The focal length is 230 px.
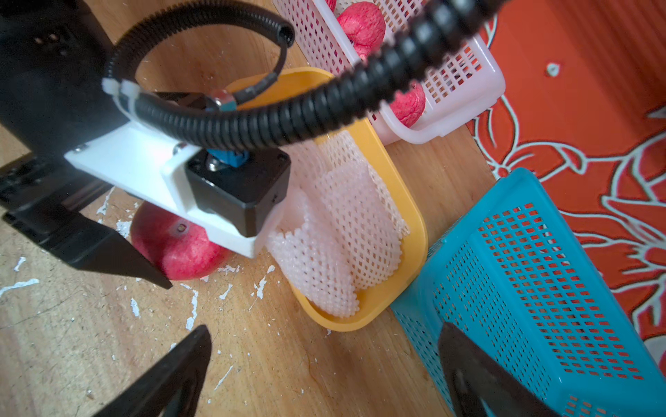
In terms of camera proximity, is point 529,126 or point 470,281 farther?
point 529,126

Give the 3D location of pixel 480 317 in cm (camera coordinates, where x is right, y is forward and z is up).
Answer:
(22.7, 34.1, -15.6)

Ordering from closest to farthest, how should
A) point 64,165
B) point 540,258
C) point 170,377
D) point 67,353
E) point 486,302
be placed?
point 170,377, point 64,165, point 67,353, point 540,258, point 486,302

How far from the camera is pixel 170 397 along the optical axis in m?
0.072

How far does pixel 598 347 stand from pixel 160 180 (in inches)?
20.63

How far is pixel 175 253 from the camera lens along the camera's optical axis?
0.158 m

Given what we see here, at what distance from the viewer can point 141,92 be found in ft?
0.242

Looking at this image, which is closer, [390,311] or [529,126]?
[390,311]

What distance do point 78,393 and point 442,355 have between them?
0.257m

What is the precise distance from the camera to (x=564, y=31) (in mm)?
351

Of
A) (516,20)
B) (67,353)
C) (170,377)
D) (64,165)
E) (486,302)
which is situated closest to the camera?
(170,377)

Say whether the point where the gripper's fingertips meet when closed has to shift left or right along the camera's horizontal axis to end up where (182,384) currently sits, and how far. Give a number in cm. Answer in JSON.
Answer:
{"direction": "left", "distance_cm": 4.8}

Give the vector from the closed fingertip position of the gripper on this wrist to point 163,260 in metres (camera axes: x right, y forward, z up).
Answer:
(-0.110, 0.062, 0.015)

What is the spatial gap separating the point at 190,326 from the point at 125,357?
48mm

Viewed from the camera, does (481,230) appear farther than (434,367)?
Yes

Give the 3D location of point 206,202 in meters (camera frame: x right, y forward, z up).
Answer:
(-0.048, 0.093, 0.000)

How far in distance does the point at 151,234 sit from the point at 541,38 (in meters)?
0.576

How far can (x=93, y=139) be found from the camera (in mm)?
104

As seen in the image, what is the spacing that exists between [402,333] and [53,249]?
0.315 metres

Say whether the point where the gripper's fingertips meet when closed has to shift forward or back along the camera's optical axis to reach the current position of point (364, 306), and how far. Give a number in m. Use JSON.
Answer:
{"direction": "forward", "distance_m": 0.129}

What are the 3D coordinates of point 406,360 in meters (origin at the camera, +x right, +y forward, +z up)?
(0.097, 0.282, -0.177)

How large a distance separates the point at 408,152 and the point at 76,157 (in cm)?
37.8

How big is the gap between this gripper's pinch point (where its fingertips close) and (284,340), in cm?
16.8

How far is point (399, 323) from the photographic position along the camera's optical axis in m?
0.284

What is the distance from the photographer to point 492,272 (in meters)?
0.373

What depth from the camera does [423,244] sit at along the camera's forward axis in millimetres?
255

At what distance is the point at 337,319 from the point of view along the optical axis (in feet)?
0.677
